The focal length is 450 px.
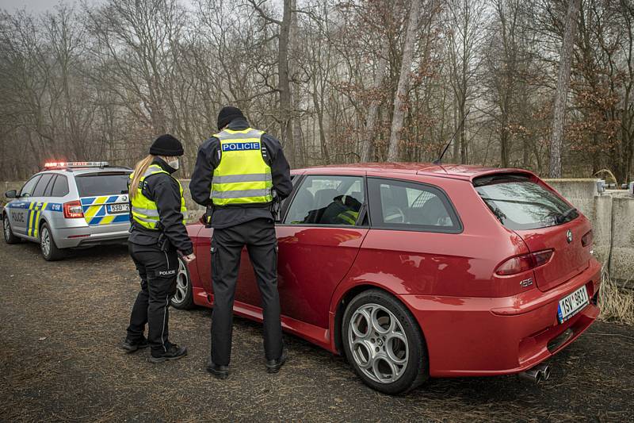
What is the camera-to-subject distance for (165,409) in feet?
9.67

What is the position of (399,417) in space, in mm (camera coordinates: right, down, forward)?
(500, 1245, 2738)

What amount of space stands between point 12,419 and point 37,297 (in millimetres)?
3304

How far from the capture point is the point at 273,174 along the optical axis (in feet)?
11.3

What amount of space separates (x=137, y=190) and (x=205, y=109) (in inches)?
786

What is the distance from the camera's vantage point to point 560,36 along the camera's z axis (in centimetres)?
1588

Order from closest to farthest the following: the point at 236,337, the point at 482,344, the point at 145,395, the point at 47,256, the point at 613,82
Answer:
the point at 482,344
the point at 145,395
the point at 236,337
the point at 47,256
the point at 613,82

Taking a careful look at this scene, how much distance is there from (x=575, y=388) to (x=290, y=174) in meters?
2.58

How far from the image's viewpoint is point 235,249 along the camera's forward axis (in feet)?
11.0

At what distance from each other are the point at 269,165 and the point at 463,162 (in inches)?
861

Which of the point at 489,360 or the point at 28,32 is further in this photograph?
the point at 28,32

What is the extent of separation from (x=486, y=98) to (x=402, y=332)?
2164 cm

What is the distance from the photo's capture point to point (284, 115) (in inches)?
531

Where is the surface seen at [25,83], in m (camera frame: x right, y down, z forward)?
(-17.25, -7.56, 26.84)

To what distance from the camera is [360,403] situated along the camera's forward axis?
292 cm

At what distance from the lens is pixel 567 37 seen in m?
10.5

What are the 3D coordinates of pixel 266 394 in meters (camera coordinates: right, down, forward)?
(-0.34, 1.25, 3.10)

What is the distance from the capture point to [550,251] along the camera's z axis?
9.02 ft

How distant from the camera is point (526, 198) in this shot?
3076 millimetres

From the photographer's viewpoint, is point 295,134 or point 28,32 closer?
point 295,134

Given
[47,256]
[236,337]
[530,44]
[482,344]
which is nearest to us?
[482,344]

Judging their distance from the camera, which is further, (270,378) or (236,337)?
(236,337)

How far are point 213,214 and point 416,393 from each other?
75.4 inches
